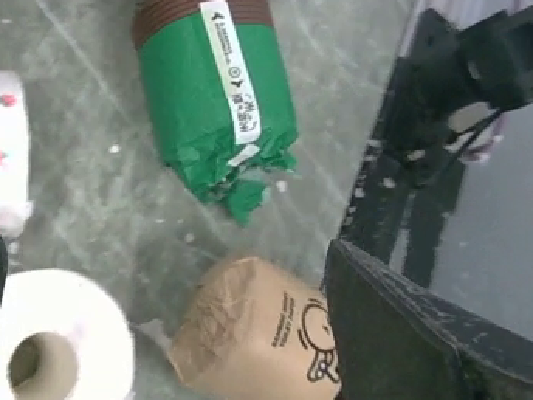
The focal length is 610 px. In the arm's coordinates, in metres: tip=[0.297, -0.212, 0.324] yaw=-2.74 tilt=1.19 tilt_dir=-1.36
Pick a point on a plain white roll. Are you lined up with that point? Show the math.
Plain white roll: pixel (61, 341)
Spot straight below the gripper: (33, 305)
Error right in the picture ~ 0.017 m
Error up in the picture ~ -0.018 m
Picture right, in the arm's axes = (cos(yaw), sin(yaw)) = (cos(-2.74), sin(-2.74)) = (-0.920, -0.391)
Picture up, in the arm's axes = (-sin(yaw), cos(yaw)) = (0.391, -0.920)
Move = error right * picture right + error up * picture up = 0.017 * (-0.920, -0.391) + (-0.018) * (0.391, -0.920) = (-0.023, 0.010) m
New position = tip + move = (0.297, -0.212) + (-0.023, 0.010) = (0.274, -0.202) m
Distance to move = sqrt((-0.023)**2 + 0.010**2) = 0.025 m
Lined up (within 0.02 m)? 0.025 >= 0.02, so no
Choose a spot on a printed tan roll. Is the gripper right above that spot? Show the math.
Printed tan roll: pixel (254, 344)
Spot straight below the gripper: (33, 305)
Error right in the picture ~ 0.146 m
Error up in the picture ~ -0.019 m
Picture right, in the arm's axes = (cos(yaw), sin(yaw)) = (cos(-2.74), sin(-2.74)) = (-0.920, -0.391)
Picture up, in the arm's axes = (-sin(yaw), cos(yaw)) = (0.391, -0.920)
Move = error right * picture right + error up * picture up = 0.146 * (-0.920, -0.391) + (-0.019) * (0.391, -0.920) = (-0.142, -0.040) m
New position = tip + move = (0.297, -0.212) + (-0.142, -0.040) = (0.155, -0.252) m
Distance to move = sqrt((-0.142)**2 + (-0.040)**2) = 0.148 m
Lined up (within 0.02 m)? 0.148 >= 0.02, so no
